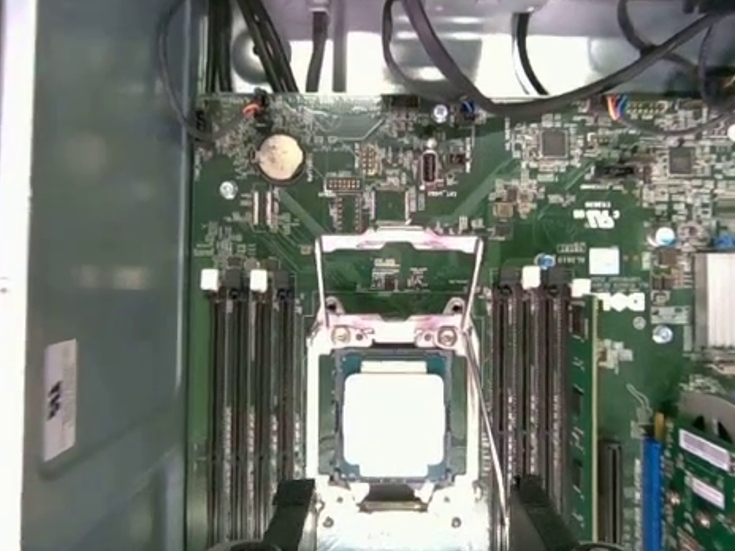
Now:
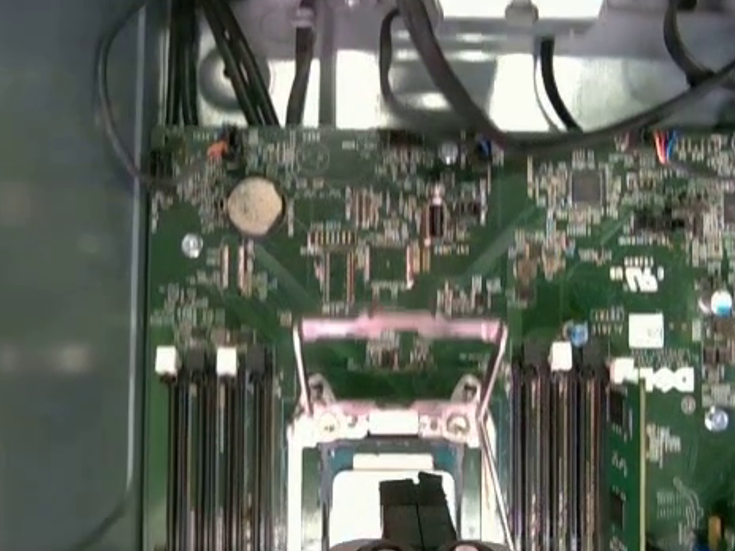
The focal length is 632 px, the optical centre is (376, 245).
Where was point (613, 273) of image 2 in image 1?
[576, 213]
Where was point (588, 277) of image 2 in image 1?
[555, 217]
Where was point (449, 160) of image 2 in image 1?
[440, 120]
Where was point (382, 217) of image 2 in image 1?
[385, 167]
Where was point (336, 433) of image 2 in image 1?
[347, 342]
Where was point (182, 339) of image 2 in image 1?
[221, 266]
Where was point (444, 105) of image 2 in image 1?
[437, 76]
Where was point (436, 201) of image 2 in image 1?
[429, 152]
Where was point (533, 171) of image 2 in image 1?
[509, 129]
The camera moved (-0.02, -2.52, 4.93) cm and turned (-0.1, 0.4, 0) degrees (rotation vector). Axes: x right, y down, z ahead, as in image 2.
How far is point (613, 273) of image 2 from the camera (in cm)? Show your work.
Same point in image 1: (576, 213)
Lens distortion: small
With the camera's turn undone = (576, 213) rotated by (0.1, -0.4, 0) degrees = (571, 212)
Disparity in y = 212 - 273 = -61 px
Pixels from centre = 212 - 245 = -33 px
Depth = (focal length * move down - pixels from centre * move ahead) / disparity = (632 * (-2.52) - (-33) * 4.93) / (-61) = (-1592.64 - (-162.69)) / (-61) = -1429.95 / (-61) = 23.4 cm
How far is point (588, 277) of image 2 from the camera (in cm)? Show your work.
Same point in image 1: (555, 217)
Lens distortion: small
With the camera's turn undone = (555, 217) rotated by (0.1, -0.4, 0) degrees = (550, 216)
Disparity in y = 216 - 277 = -61 px
Pixels from centre = 216 - 245 = -29 px
Depth = (focal length * move down - pixels from centre * move ahead) / disparity = (632 * (-2.52) - (-29) * 4.93) / (-61) = (-1592.64 - (-142.97)) / (-61) = -1449.67 / (-61) = 23.8 cm
